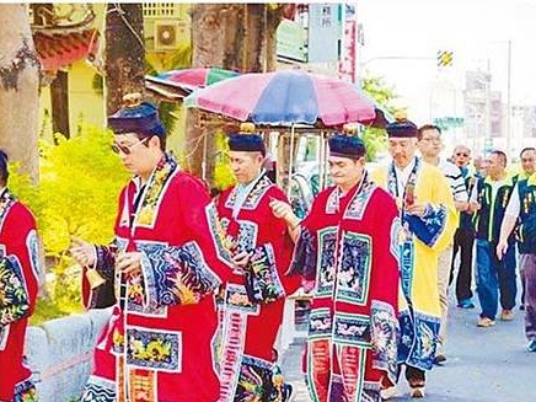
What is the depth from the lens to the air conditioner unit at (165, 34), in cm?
1310.9
